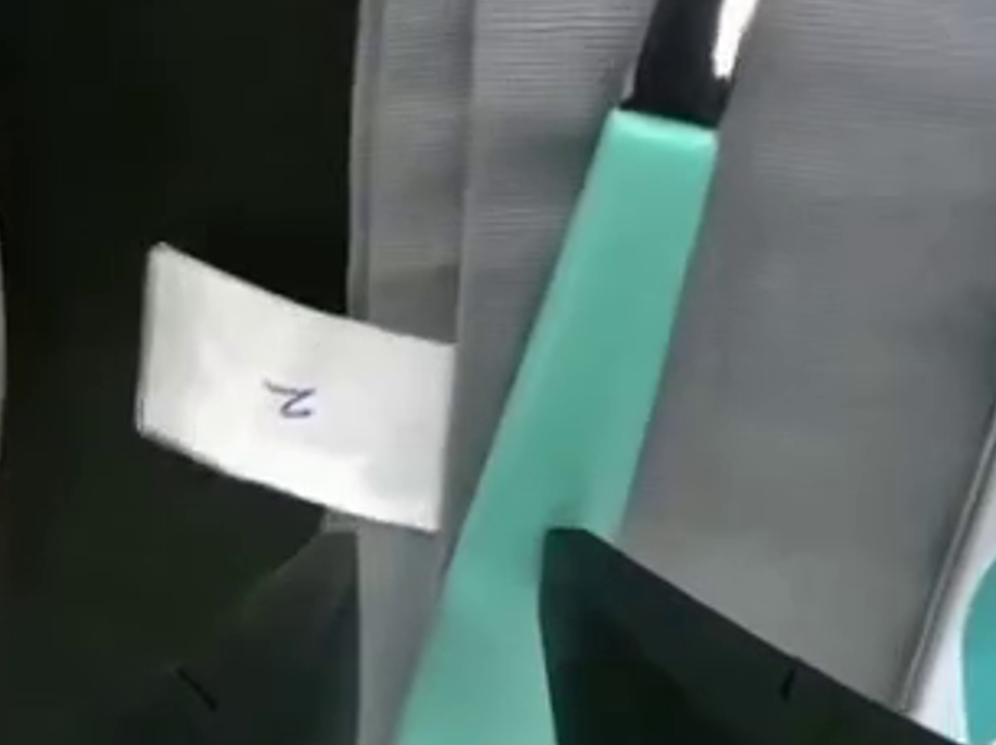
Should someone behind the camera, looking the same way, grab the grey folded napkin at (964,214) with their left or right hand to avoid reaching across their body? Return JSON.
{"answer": "right"}
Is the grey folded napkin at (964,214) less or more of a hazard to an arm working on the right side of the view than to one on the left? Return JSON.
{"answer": "more"}
